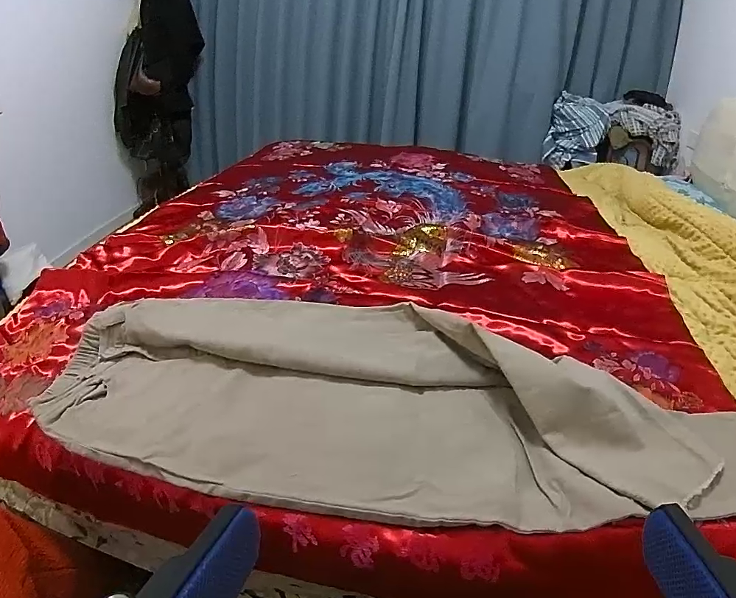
Operator: Which of pixel (228, 157) or pixel (424, 191) is the shorter distance from the camera?
[1] pixel (424, 191)
[2] pixel (228, 157)
Robot: [1]
Operator: So which is further, pixel (707, 352) or pixel (625, 519)?
[1] pixel (707, 352)
[2] pixel (625, 519)
Robot: [1]
Operator: Estimate how far from the lens pixel (134, 325) is.
[1] 61.8 centimetres
[2] 116.6 centimetres
Robot: [1]
Operator: Q: distance between pixel (134, 325) and pixel (456, 512)?
[1] 91.5 centimetres
[2] 161.2 centimetres
[3] 283.8 centimetres
[4] 52.0 centimetres
Robot: [4]
Operator: Relative to the camera, is pixel (104, 417) farther off than pixel (456, 512)?
[1] Yes
[2] No
Robot: [1]
Operator: need distance pixel (424, 191) to pixel (228, 157)
[1] 433.2 centimetres
[2] 42.5 centimetres
[3] 199.9 centimetres
[4] 92.2 centimetres
Robot: [3]
